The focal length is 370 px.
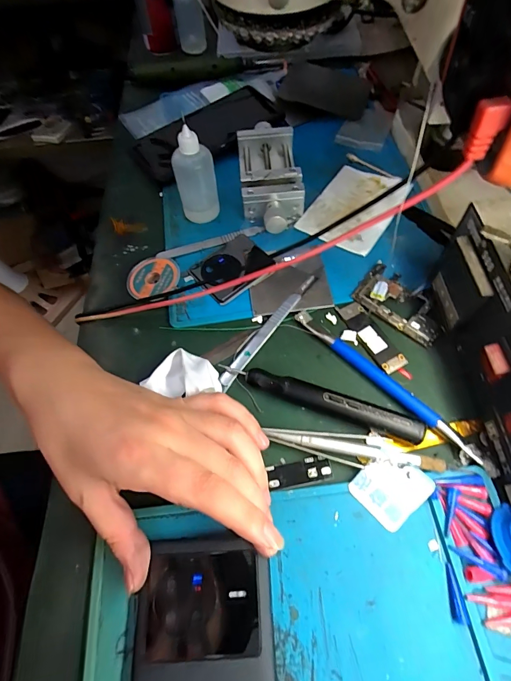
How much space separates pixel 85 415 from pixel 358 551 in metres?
0.178

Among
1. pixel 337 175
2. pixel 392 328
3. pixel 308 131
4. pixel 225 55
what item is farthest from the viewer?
pixel 225 55

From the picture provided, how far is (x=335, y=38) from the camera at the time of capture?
46.5cm

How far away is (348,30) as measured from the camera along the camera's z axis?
1.578 ft

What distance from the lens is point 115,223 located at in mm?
348

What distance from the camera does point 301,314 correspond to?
0.970 feet

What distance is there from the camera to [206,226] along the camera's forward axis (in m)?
0.353

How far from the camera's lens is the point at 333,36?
46.2 cm

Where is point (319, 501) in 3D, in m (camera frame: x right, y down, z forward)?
(0.040, 0.102, 0.234)

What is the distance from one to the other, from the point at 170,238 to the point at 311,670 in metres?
0.329

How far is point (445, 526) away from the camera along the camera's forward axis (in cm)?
22.0

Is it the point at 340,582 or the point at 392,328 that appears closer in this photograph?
the point at 340,582

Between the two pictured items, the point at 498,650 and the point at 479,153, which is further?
the point at 498,650

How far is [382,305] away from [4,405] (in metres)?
1.120

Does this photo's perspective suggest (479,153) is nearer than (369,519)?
Yes

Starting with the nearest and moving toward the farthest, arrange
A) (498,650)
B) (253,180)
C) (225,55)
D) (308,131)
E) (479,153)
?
(479,153)
(498,650)
(253,180)
(308,131)
(225,55)

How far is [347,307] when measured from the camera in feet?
0.991

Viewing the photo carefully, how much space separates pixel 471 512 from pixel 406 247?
23.0cm

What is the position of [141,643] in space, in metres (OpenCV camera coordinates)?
(-0.061, 0.162, 0.198)

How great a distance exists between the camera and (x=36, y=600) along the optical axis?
21.8 cm

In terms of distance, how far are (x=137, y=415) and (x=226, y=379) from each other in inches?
3.20

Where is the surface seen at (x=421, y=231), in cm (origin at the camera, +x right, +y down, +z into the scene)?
(15.2, -10.0, 34.1)

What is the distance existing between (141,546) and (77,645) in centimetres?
6.5
